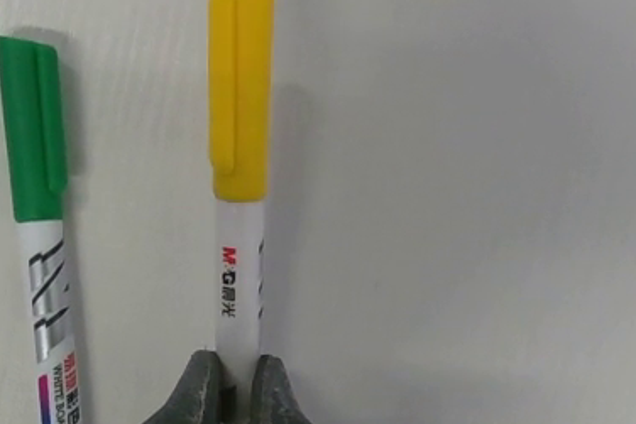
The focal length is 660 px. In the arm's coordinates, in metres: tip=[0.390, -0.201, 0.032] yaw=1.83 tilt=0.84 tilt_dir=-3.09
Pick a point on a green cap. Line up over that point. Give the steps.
Green cap: pixel (27, 63)
Going straight down, the gripper lands at: (262, 362)
Error right in the image ≈ -0.053 m
Error up in the image ≈ 0.069 m
Image right, in the arm's axes = (cos(yaw), sin(yaw)) = (cos(1.83), sin(1.83)) = (-0.256, 0.967)
Image up, in the arm's axes = (-sin(yaw), cos(yaw)) = (-0.967, -0.256)
Move = error right × image right + error up × image up = -0.053 × (-0.256, 0.967) + 0.069 × (-0.967, -0.256) = (-0.053, -0.069) m
New position = tip + move = (0.390, -0.201) + (-0.053, -0.069) = (0.337, -0.270) m
Distance to move = √((-0.053)² + (-0.069)²) = 0.087 m
Already lined up (within 0.02 m)? 0.087 ≥ 0.02, so no
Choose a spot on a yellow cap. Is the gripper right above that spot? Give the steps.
Yellow cap: pixel (242, 0)
Going straight down, the gripper lands at: (262, 362)
Error right in the image ≈ -0.012 m
Error up in the image ≈ 0.072 m
Image right, in the arm's axes = (cos(yaw), sin(yaw)) = (cos(1.83), sin(1.83)) = (-0.256, 0.967)
Image up, in the arm's axes = (-sin(yaw), cos(yaw)) = (-0.967, -0.256)
Move = error right × image right + error up × image up = -0.012 × (-0.256, 0.967) + 0.072 × (-0.967, -0.256) = (-0.067, -0.030) m
New position = tip + move = (0.390, -0.201) + (-0.067, -0.030) = (0.323, -0.231) m
Distance to move = √((-0.067)² + (-0.030)²) = 0.073 m
Lined up (within 0.02 m)? 0.073 ≥ 0.02, so no
